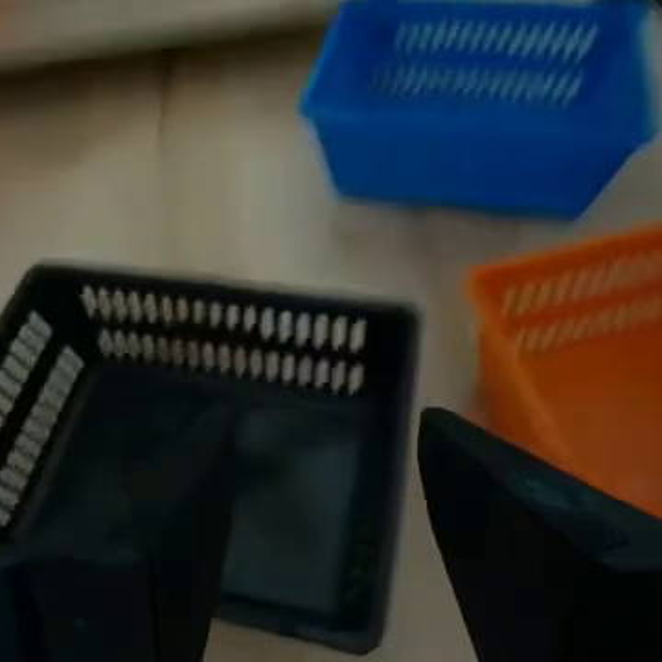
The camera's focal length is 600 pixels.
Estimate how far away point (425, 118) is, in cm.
26.8
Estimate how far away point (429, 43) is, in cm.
33.7
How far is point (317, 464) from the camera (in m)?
0.24
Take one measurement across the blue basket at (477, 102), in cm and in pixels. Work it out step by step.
True size ≈ 15.3 cm
Edges: (302, 107), (651, 109)
Size in pixels = √((651 − 302)² + (109 − 107)²) = 349 px
